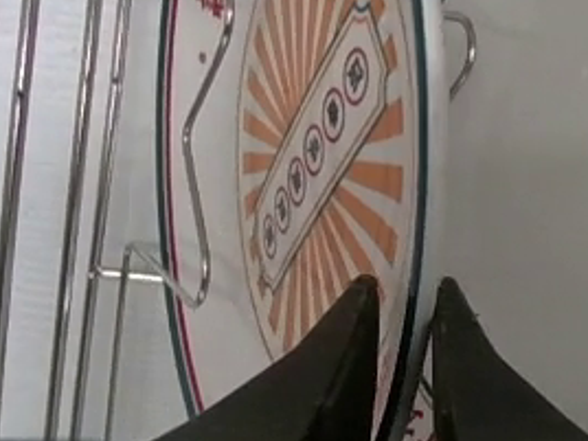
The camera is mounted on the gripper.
Ranking the spot at column 354, row 82 and the spot at column 119, row 301 by depth, the farther comes out as the spot at column 119, row 301.
The actual distance between the spot at column 354, row 82 and the spot at column 420, row 413 is close to 4.3in.
In the real scene, the spot at column 259, row 29 and the spot at column 521, row 9 are separated by 2.7in, point to point.
The spot at column 189, row 121 is at a depth of 9.3in.
In this photo, of the spot at column 259, row 29 and the spot at column 53, row 227, the more distant one is the spot at column 53, row 227.
The image puts the spot at column 420, row 413 at a depth of 9.2in.
In camera coordinates, the spot at column 521, row 9 has a depth of 8.5in.
